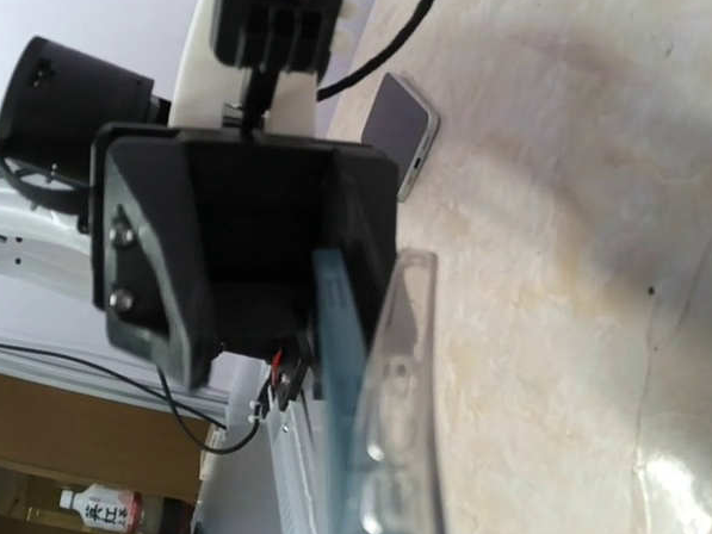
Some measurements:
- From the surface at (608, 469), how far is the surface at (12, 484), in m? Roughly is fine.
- ~6.05 meters
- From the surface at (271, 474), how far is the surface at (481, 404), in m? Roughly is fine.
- ~0.37 meters
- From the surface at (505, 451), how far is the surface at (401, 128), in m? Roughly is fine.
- ~0.28 meters
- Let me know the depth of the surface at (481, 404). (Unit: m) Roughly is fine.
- ~0.28 meters
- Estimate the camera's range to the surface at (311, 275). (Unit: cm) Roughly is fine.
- ~21 centimeters
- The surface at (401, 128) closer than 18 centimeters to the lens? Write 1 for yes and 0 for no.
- 0
